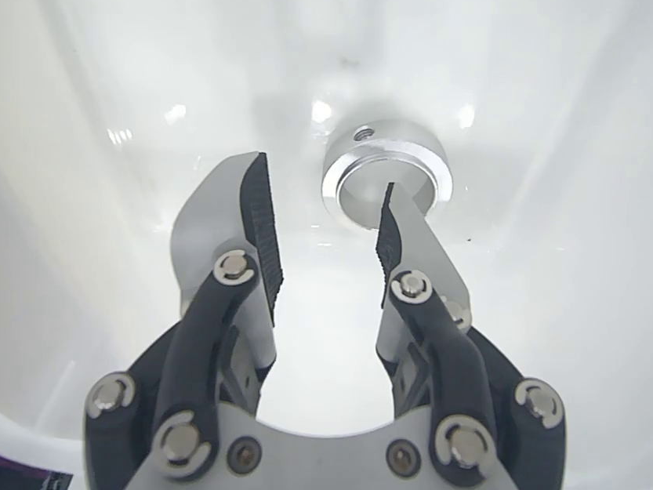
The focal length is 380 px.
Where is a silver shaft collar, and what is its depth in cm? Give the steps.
Location: (398, 152)
Endpoints: (322, 172), (452, 175)
Apparent size = √((452 - 322)² + (175 - 172)²) = 130 px
Actual size ≈ 4.7 cm
Depth = focal length × actual size / apparent size = 380 × 4.7 / 130 = 13.7 cm
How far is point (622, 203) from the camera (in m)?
0.154
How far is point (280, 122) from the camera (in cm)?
13.9
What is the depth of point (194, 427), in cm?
6.0
